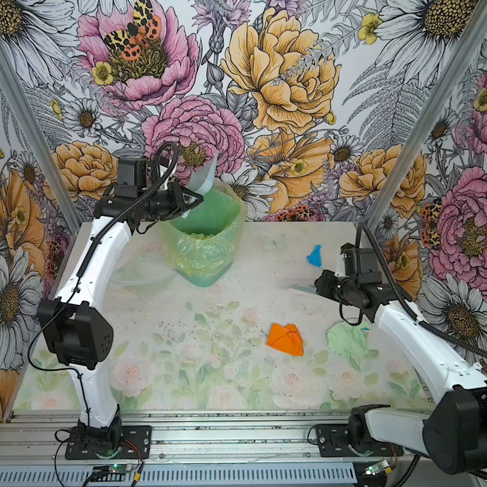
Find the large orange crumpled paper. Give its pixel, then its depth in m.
(287, 339), 0.922 m
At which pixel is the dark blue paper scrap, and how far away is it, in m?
(315, 258), 1.115 m
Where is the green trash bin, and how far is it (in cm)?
(203, 255), 83.2 cm
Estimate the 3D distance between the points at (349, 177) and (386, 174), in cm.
13.3
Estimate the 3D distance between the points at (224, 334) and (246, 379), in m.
0.142
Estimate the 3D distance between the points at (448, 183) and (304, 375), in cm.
68.4
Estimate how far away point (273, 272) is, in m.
1.092
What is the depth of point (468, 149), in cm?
81.2
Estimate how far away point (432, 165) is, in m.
0.937
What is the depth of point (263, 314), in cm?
98.8
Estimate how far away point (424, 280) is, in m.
0.982
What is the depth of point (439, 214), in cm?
91.3
